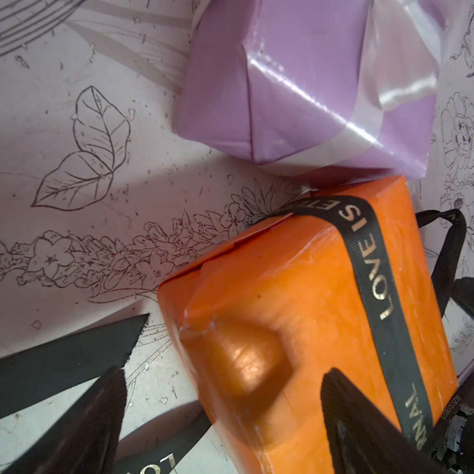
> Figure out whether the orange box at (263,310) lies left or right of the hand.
Right
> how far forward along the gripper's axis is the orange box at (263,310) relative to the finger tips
About 14 millimeters
